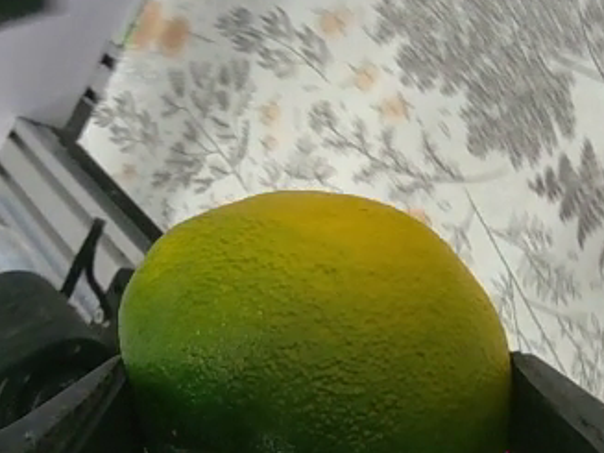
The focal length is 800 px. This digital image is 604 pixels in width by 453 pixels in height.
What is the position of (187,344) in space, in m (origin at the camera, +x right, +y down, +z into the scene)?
(-0.017, 0.018, 0.121)

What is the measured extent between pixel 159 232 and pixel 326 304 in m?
0.420

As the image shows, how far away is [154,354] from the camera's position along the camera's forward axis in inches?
4.94

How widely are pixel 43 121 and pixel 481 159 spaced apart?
0.424m

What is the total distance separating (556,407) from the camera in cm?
11.4

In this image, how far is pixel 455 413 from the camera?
0.117 meters

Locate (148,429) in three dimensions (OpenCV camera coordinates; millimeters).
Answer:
(-25, 34, 131)

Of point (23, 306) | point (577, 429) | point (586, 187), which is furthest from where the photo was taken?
point (23, 306)

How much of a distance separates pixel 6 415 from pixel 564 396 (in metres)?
0.297

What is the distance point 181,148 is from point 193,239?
0.406 metres

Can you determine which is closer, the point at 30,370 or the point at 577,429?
the point at 577,429

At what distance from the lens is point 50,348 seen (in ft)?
1.188

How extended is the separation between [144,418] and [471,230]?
0.273 metres

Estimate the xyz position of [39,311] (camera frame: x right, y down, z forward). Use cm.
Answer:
(-12.4, 4.1, 38.0)

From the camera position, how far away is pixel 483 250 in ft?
1.228

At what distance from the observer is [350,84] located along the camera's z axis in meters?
0.447

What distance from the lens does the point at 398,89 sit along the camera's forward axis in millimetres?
424

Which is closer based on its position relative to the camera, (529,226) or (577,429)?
(577,429)

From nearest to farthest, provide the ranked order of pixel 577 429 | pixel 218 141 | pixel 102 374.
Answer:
pixel 577 429
pixel 102 374
pixel 218 141

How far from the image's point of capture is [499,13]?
0.394m

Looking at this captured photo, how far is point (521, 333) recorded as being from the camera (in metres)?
0.353

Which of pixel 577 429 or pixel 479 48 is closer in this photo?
pixel 577 429
